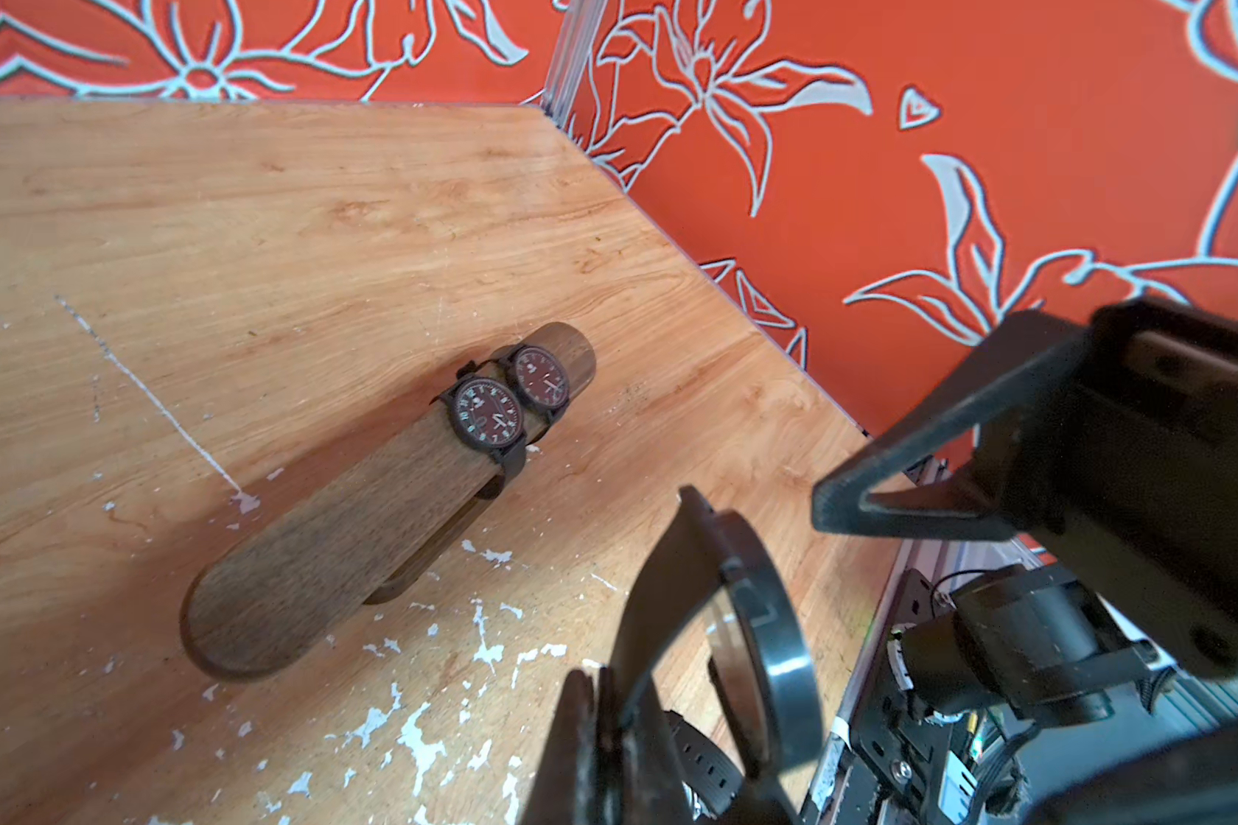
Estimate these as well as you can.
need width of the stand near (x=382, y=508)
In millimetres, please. 50 millimetres.
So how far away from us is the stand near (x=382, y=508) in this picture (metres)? 0.227 metres.
